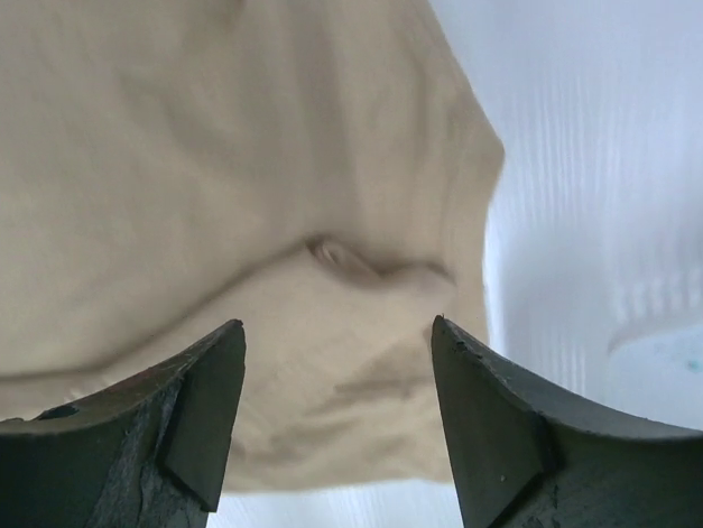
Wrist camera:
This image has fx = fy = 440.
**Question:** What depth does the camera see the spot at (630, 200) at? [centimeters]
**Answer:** Looks like 22.4 centimeters.

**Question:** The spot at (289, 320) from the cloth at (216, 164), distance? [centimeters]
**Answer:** roughly 8.9 centimeters

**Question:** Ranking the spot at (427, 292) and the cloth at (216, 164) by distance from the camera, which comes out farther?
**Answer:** The spot at (427, 292), I'd say.

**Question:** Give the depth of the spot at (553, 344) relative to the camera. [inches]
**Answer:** Approximately 10.0 inches.

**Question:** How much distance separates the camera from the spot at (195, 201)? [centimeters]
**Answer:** The depth is 21.1 centimeters.

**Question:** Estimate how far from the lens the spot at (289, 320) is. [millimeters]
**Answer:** The spot at (289, 320) sits about 239 millimeters away.

